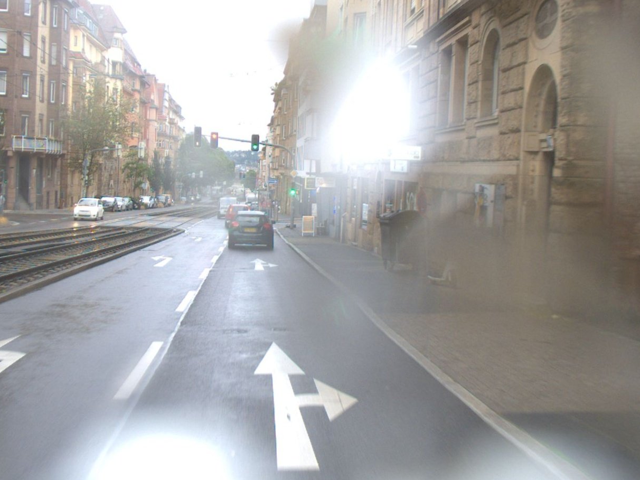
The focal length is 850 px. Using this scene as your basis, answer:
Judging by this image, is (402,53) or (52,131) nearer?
(402,53)

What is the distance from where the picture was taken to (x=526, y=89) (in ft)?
46.8

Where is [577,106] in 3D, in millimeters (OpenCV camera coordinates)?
(3625, -1797, 12164)

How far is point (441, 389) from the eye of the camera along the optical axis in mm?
7427

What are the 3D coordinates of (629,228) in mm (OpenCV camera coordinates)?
(4360, -155, 12307)

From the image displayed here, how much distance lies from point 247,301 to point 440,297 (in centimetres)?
314

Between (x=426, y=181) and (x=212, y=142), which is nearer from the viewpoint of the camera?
(x=426, y=181)

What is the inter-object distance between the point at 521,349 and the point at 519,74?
6.66 metres

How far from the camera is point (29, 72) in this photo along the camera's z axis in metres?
69.9

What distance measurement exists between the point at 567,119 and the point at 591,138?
17.1 inches

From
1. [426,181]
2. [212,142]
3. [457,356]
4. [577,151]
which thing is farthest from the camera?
[212,142]

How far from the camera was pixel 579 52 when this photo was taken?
12.1m

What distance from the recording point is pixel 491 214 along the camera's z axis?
48.5 feet

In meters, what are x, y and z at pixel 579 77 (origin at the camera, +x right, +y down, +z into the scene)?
(3.63, -2.17, 12.12)

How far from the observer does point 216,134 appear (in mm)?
55124

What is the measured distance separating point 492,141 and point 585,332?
644 centimetres

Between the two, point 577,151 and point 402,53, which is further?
point 402,53

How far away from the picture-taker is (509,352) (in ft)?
30.1

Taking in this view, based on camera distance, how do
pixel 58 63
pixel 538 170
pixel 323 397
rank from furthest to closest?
1. pixel 58 63
2. pixel 538 170
3. pixel 323 397

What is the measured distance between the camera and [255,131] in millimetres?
55284

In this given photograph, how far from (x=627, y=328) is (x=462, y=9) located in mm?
9724

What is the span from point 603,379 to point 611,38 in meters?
6.06

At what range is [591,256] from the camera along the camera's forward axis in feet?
40.2
